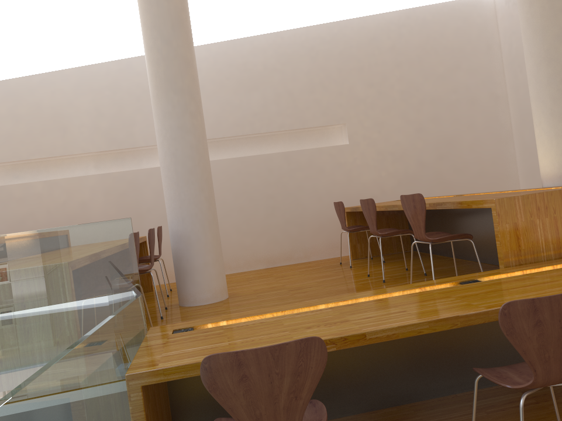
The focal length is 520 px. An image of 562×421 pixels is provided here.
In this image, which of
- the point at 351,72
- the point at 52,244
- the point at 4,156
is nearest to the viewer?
the point at 52,244

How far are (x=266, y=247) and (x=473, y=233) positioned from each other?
2.58 m

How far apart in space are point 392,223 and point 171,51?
10.3 feet

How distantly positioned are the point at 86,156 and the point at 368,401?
4.82 metres

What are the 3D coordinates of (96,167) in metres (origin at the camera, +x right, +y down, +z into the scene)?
(-2.21, -0.51, 6.26)

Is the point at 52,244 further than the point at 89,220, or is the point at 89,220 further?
the point at 89,220

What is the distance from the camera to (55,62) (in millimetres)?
6109

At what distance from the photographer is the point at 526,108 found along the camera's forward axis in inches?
253

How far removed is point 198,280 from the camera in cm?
432

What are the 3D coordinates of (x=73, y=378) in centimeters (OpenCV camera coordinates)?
(-60, 49, 152)

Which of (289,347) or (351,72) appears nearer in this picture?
(289,347)

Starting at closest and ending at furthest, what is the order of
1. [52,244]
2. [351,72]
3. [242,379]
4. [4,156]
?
[242,379] → [52,244] → [4,156] → [351,72]

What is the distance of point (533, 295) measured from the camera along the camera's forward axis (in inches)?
82.3

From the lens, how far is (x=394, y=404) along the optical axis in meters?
2.67

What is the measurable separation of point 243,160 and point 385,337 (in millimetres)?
4576

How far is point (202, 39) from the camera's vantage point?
635 centimetres

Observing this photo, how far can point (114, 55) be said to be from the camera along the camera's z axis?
6.20 meters

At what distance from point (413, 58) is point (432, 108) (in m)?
0.69

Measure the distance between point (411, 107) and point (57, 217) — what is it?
4.51m

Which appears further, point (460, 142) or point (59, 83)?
point (460, 142)

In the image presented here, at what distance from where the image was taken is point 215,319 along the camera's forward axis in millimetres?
2500

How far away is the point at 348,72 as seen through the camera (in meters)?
6.48

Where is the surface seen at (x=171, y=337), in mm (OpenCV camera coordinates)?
(-473, 549, 2247)
